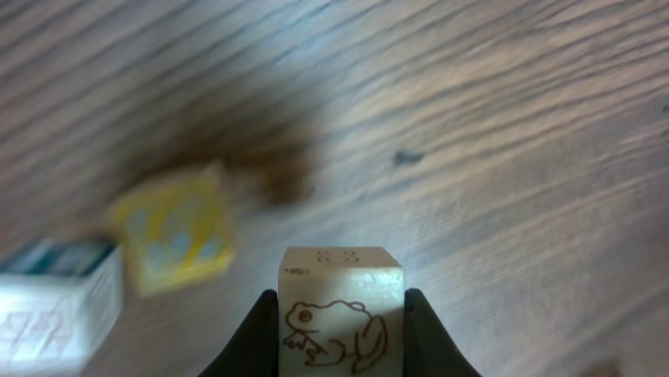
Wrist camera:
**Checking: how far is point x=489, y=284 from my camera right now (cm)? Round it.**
~17 centimeters

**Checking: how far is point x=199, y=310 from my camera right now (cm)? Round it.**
~14 centimeters

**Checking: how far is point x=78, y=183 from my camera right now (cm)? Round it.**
~12 centimeters

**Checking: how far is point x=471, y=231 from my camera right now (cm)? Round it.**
~16 centimeters

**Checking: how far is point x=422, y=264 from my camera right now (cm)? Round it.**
~16 centimeters

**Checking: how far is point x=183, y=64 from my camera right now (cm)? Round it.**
~12 centimeters

